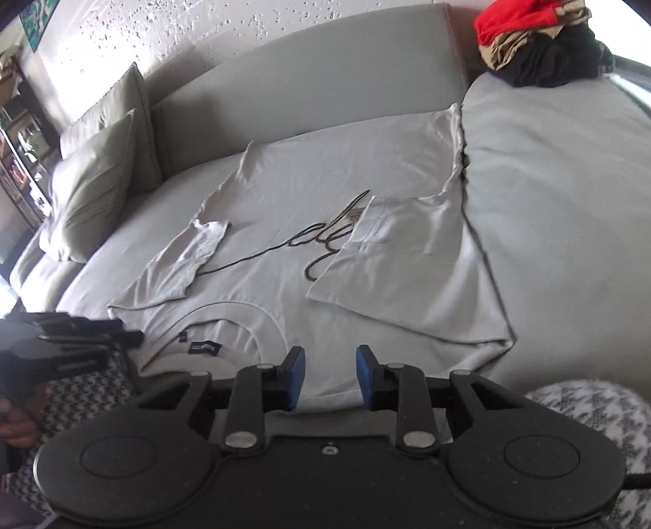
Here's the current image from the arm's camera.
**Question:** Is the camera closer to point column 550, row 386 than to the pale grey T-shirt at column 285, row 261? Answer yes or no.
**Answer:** Yes.

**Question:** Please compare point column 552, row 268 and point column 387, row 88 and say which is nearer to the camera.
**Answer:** Point column 552, row 268 is nearer the lens.

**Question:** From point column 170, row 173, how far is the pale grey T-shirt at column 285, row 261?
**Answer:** Estimated: 77.6 centimetres.

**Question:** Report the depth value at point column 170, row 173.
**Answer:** About 81.1 centimetres.

